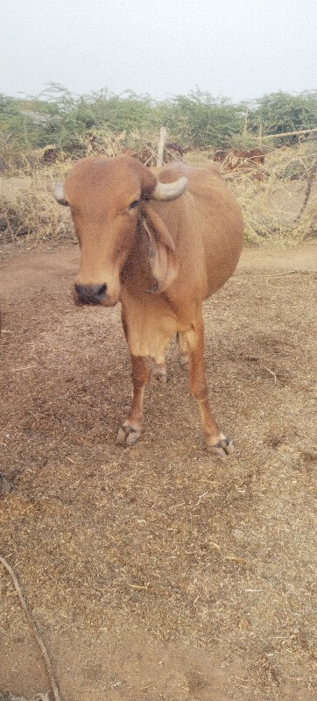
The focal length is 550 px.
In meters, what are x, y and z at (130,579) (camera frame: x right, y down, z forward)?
(-0.13, 1.05, 2.54)

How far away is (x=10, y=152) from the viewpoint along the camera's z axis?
11.1 meters

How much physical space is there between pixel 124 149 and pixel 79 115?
358cm

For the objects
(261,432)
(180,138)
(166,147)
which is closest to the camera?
(261,432)

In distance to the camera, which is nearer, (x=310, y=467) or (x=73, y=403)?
(x=310, y=467)

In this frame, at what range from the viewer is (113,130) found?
13.1m

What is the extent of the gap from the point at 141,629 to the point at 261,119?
17.6 m

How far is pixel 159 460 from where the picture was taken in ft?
11.2

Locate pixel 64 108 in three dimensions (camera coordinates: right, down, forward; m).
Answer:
(-2.27, -5.83, 13.31)

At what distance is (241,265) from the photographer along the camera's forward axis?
8.04 metres

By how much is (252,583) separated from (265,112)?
58.9 ft

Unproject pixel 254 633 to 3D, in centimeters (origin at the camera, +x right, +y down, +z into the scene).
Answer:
(39, 116, 227)

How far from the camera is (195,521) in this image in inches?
113

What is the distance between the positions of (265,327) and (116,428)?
7.53 ft

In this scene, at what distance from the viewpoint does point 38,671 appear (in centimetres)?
215

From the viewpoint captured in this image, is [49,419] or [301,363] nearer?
[49,419]

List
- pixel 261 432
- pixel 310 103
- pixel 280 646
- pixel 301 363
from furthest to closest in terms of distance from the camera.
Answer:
pixel 310 103
pixel 301 363
pixel 261 432
pixel 280 646

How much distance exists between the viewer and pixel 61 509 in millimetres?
2977

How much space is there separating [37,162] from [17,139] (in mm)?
2096

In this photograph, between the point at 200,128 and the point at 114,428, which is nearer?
the point at 114,428

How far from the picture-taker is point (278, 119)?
17547mm

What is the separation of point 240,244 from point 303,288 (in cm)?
243

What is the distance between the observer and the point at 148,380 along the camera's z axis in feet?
14.6
